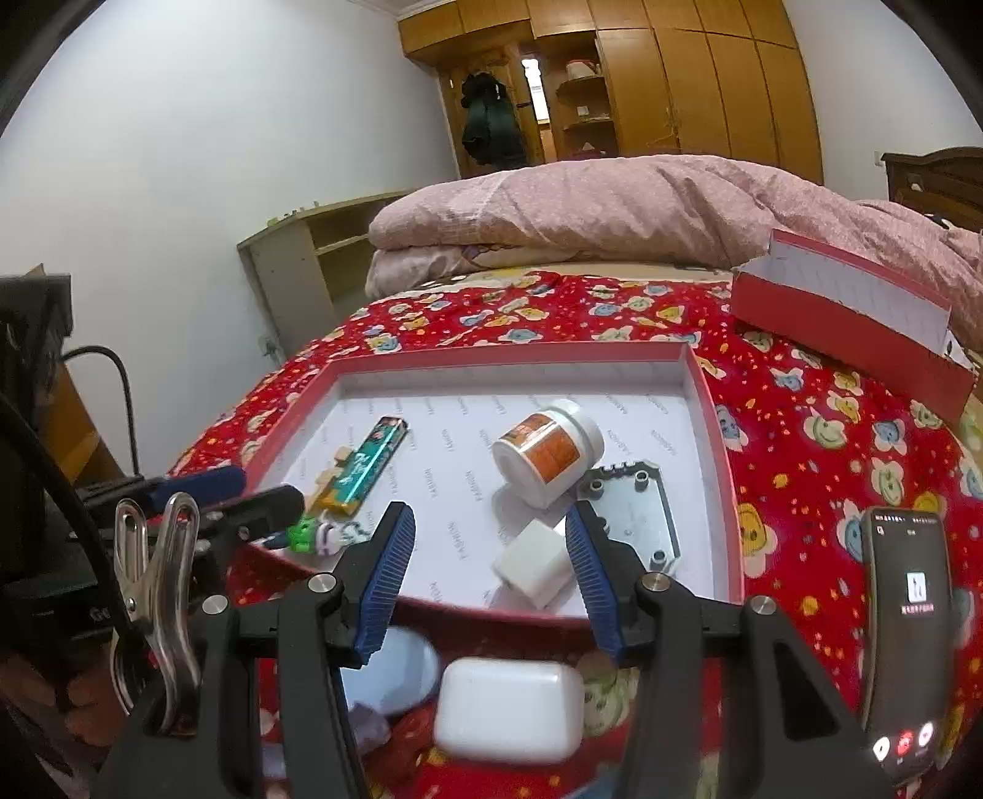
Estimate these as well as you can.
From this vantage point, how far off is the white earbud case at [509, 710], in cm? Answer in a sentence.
In camera coordinates, the white earbud case at [509, 710] has a depth of 10.4 centimeters.

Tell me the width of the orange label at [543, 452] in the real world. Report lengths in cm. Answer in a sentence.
Side to side, the width of the orange label at [543, 452] is about 3.0 centimeters.

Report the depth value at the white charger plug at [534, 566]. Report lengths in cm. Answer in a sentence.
The range from the camera to the white charger plug at [534, 566] is 14.2 centimeters.

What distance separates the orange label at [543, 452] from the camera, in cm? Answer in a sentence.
Measured from the camera, the orange label at [543, 452] is 16.9 centimeters away.

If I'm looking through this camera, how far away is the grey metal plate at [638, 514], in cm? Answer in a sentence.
The distance from the camera to the grey metal plate at [638, 514] is 16.9 centimeters.

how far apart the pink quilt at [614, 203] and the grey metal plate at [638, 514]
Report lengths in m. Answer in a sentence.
The estimated distance from the grey metal plate at [638, 514] to the pink quilt at [614, 203] is 0.635 meters.

